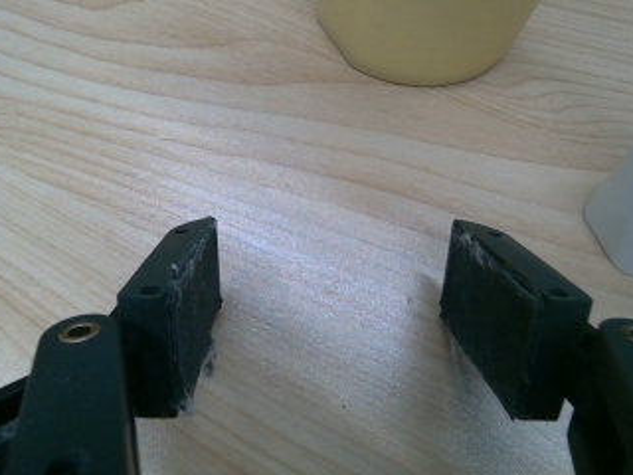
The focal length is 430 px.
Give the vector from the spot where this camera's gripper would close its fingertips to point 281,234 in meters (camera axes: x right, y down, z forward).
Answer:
(-0.013, -0.007, 0.004)

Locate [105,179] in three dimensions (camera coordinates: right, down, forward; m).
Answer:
(-0.062, -0.017, 0.124)

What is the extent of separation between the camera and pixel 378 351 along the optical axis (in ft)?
0.337

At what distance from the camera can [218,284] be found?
0.105 meters

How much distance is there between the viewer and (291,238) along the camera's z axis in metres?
0.117

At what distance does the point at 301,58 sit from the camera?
0.152m

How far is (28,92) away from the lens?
140 mm

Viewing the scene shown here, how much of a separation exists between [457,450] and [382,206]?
6.3 cm

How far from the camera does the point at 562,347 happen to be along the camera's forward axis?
68mm

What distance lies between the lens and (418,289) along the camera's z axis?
11.1cm

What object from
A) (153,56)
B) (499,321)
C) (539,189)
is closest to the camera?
(499,321)

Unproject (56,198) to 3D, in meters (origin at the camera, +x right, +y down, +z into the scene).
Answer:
(-0.075, -0.011, 0.120)

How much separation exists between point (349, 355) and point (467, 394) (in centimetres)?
2.8

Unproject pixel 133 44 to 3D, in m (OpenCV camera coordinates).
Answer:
(-0.067, -0.070, 0.153)

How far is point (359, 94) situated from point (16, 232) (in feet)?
0.365

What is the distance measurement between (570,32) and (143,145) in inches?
6.29

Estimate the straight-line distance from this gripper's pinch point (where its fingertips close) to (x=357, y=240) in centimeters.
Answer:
1.0

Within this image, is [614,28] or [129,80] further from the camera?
[614,28]

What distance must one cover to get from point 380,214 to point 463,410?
0.053 metres

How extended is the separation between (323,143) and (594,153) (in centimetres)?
8.4

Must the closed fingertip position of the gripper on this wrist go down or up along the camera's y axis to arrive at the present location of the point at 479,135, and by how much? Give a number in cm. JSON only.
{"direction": "up", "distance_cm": 3.8}

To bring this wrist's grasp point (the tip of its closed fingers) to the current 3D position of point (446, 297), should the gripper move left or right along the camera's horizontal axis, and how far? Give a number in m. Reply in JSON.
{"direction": "right", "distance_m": 0.028}

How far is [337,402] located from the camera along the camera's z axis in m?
0.097

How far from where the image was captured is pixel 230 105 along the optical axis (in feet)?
0.458

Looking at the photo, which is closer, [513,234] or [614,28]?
[513,234]

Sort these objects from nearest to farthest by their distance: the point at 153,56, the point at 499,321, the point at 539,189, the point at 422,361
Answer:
the point at 499,321
the point at 422,361
the point at 539,189
the point at 153,56

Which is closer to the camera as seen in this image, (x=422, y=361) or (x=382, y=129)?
(x=422, y=361)
